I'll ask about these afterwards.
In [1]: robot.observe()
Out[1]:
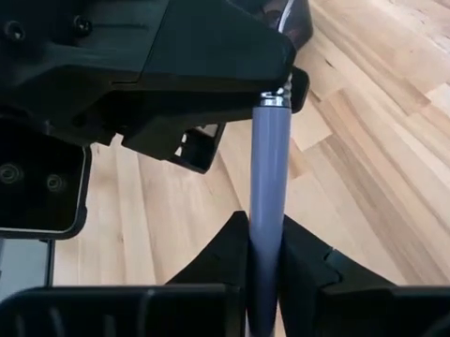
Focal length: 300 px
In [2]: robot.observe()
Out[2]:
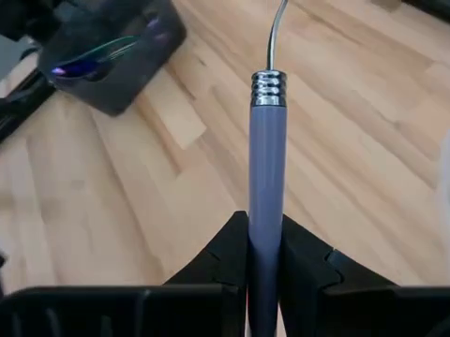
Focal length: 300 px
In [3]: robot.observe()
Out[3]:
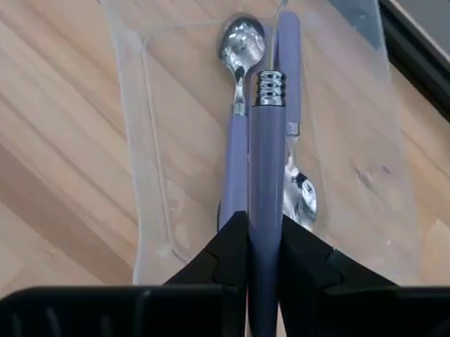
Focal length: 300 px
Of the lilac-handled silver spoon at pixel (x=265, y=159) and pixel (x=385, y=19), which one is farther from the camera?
Pixel (x=385, y=19).

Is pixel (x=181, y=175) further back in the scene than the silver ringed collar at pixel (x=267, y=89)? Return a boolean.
True

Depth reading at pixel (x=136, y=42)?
22.9 cm.

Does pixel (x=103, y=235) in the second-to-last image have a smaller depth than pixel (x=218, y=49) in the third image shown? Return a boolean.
False

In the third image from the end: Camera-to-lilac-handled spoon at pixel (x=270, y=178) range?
8.6 cm.

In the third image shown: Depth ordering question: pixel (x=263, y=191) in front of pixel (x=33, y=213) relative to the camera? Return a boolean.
True

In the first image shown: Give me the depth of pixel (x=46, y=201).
13.2 cm.

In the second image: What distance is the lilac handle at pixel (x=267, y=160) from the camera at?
8.7 cm.

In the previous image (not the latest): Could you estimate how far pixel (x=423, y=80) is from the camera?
28.5 cm.

